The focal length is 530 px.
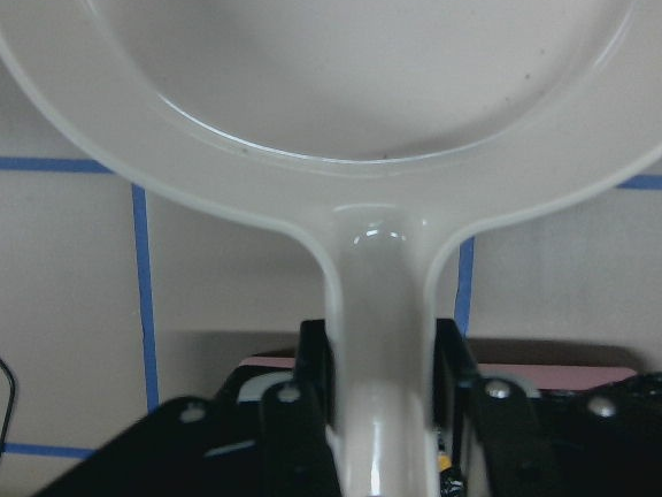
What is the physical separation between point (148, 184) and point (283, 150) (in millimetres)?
56

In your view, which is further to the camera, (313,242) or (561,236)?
(561,236)

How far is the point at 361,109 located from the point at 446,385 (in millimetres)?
107

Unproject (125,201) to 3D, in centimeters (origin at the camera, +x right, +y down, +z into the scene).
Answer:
(-15.1, -3.4, 39.3)

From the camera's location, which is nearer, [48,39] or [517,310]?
[48,39]

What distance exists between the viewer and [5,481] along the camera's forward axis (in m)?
0.446

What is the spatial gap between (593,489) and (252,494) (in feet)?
0.201

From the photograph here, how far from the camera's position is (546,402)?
0.351 feet

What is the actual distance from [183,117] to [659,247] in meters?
0.348

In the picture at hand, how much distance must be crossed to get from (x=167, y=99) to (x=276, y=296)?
229mm

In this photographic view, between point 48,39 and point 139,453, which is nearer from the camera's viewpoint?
point 139,453

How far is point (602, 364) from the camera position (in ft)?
1.277

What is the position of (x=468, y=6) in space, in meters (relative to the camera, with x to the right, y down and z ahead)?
(0.048, -0.085, 0.185)

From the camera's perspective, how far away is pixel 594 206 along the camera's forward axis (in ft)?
1.229

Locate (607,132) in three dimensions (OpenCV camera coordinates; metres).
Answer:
(0.084, -0.035, 0.160)

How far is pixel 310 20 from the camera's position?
7.39 inches

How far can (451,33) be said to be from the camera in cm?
18.7

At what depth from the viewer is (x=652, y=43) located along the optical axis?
167 mm

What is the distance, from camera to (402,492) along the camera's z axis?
0.449ft

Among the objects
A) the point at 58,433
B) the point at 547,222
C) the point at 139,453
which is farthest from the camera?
the point at 58,433

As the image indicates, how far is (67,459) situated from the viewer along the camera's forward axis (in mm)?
441

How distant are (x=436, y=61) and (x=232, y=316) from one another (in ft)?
0.867

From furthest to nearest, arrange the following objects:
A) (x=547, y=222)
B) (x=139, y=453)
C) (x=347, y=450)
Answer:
(x=547, y=222) → (x=347, y=450) → (x=139, y=453)
